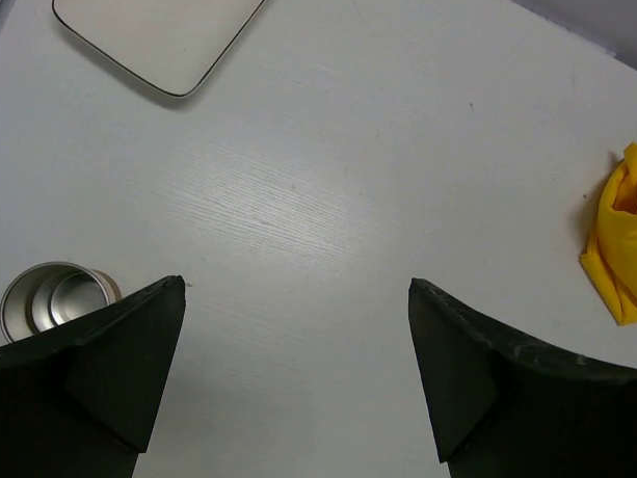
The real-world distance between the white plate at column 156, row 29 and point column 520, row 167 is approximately 0.467 m.
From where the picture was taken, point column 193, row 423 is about 0.408 m away.
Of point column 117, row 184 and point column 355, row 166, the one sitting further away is point column 355, row 166.
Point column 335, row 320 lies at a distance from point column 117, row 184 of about 0.270 m.
